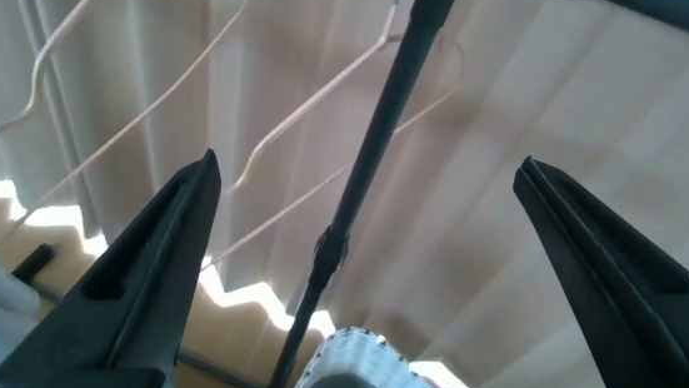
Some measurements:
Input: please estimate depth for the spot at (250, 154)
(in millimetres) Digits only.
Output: 836
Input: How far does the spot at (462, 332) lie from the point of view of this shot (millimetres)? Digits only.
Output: 1083
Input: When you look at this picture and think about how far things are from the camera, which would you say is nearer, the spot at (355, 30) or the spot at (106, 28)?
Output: spot at (355, 30)
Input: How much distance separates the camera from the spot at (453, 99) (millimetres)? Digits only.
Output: 671
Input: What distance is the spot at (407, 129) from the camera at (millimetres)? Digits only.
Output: 729
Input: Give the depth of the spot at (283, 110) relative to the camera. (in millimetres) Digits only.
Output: 745
